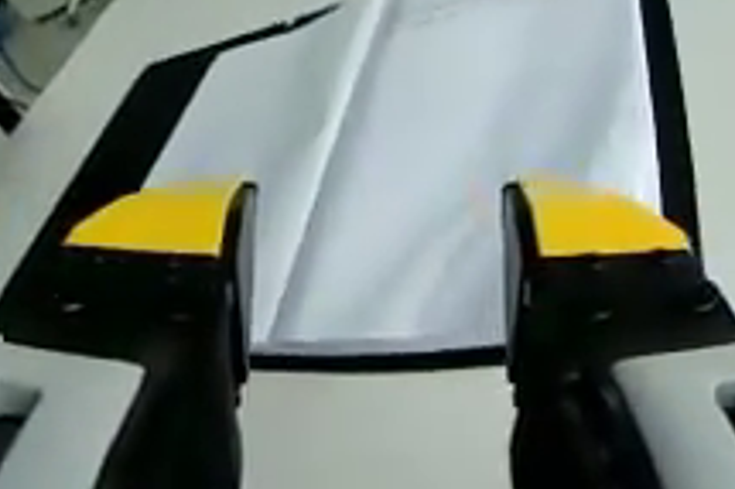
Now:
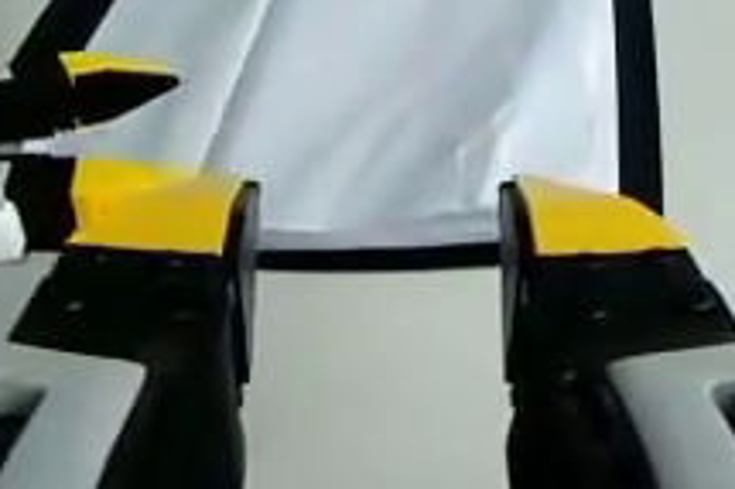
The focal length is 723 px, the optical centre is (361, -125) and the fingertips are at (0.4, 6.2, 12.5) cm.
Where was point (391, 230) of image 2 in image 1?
[470, 333]
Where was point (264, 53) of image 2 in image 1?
[338, 183]
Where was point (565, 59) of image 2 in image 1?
[616, 180]
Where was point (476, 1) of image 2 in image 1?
[532, 132]
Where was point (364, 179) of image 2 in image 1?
[441, 293]
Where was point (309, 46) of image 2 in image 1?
[380, 177]
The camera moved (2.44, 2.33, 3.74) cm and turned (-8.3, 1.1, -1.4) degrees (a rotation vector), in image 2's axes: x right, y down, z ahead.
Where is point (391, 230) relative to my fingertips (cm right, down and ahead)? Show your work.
In image 1: (470, 333)
Lens distortion: too large to triangulate
Depth: about 23.3 cm
Right of the camera: about 1.0 cm
Down from the camera: about 12.5 cm
From the fingertips = (right, down, depth) - fingertips = (1.0, 12.5, 23.3) - (0.4, 6.2, 12.5) = (0.6, 6.3, 10.8) cm
Between the fingers? no
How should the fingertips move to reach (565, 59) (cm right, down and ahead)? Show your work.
In image 1: (616, 180)
Lens distortion: too large to triangulate
Depth: about 25.3 cm
Right of the camera: about 7.5 cm
Down from the camera: about 6.8 cm
From the fingertips = (right, down, depth) - fingertips = (7.5, 6.8, 25.3) - (0.4, 6.2, 12.5) = (7.1, 0.6, 12.8) cm
Between the fingers? no
